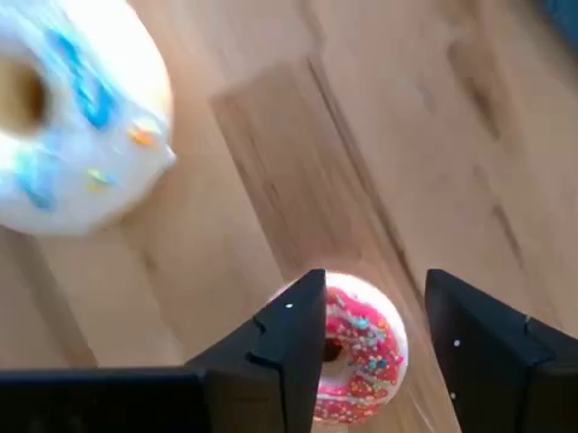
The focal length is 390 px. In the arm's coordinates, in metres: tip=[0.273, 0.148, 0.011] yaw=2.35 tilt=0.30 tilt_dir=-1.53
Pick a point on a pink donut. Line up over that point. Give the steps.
Pink donut: pixel (366, 340)
Where the gripper would land: (389, 264)
Error right in the image ≈ -0.004 m
Error up in the image ≈ -0.020 m
Image right, in the arm's axes = (cos(yaw), sin(yaw)) = (cos(2.35), sin(2.35)) = (-0.703, 0.711)
Image up, in the arm's axes = (-sin(yaw), cos(yaw)) = (-0.711, -0.703)
Move = error right · image right + error up · image up = -0.004 · (-0.703, 0.711) + (-0.020) · (-0.711, -0.703) = (0.017, 0.011) m
New position = tip + move = (0.273, 0.148) + (0.017, 0.011) = (0.290, 0.159) m
Distance to move = √(0.017² + 0.011²) = 0.02025 m
Lined up already (within 0.02 m)? 0.02025 ≥ 0.02, so no
